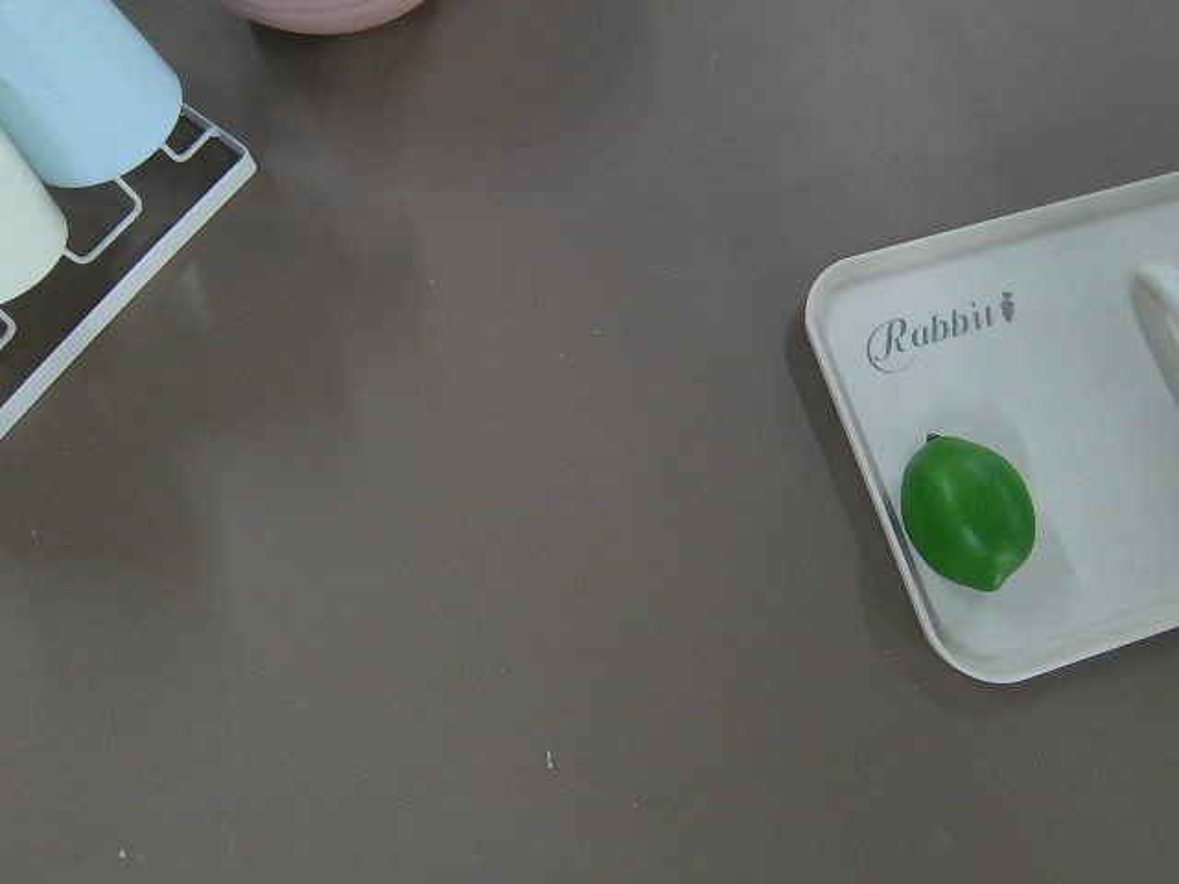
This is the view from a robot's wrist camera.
Query: Does the width of the green lime exceed 1 inch?
[A] Yes [B] No
Result: [A]
